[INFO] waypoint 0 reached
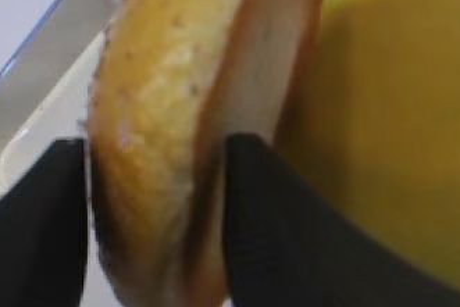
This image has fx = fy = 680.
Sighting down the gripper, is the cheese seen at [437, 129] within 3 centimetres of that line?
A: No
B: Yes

A

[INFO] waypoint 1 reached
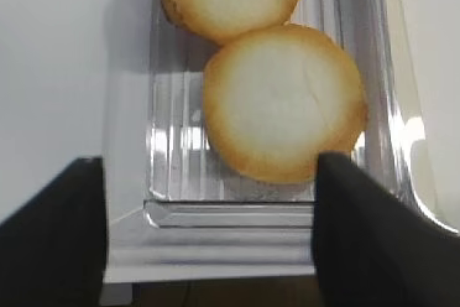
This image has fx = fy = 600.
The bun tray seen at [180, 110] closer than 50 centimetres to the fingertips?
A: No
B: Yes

B

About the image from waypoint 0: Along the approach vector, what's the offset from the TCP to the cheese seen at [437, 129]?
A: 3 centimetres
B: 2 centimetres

A

